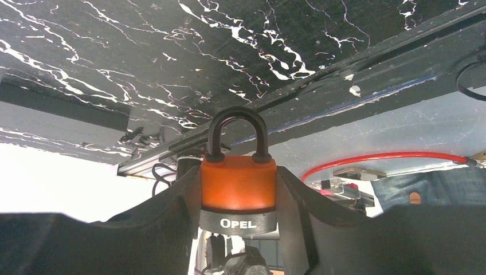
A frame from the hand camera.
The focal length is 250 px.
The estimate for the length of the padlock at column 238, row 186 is 7.1 cm.
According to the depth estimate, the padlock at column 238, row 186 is 13.4 cm from the camera.
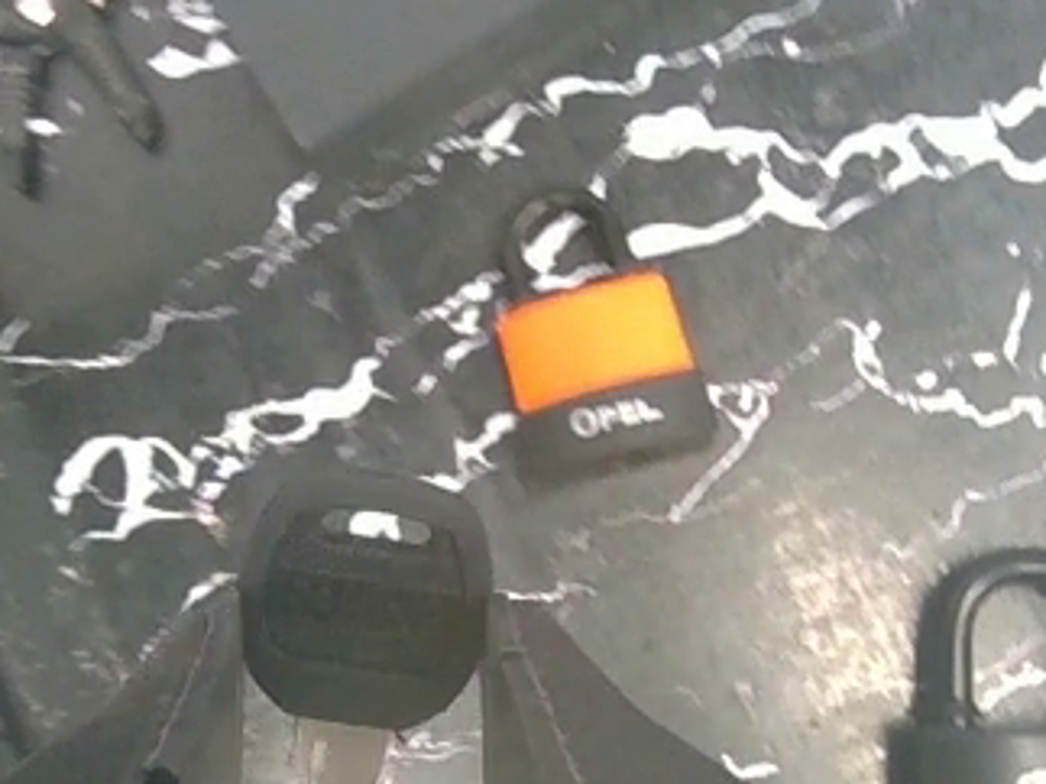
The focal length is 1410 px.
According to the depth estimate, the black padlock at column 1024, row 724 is 32.3 cm from the camera.
